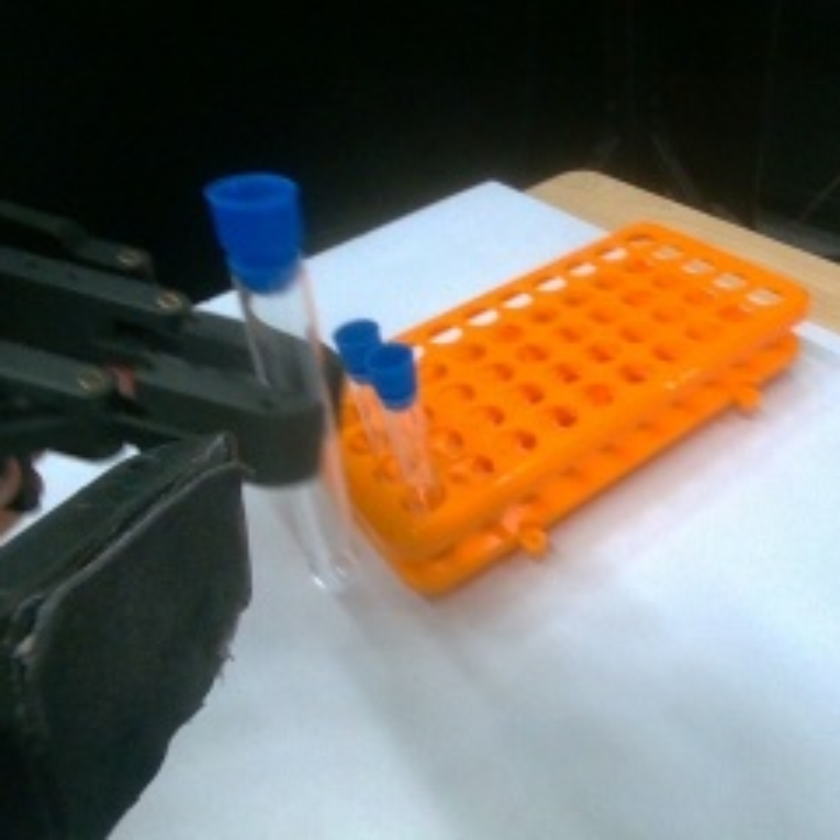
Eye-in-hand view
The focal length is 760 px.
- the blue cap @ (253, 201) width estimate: 15 mm
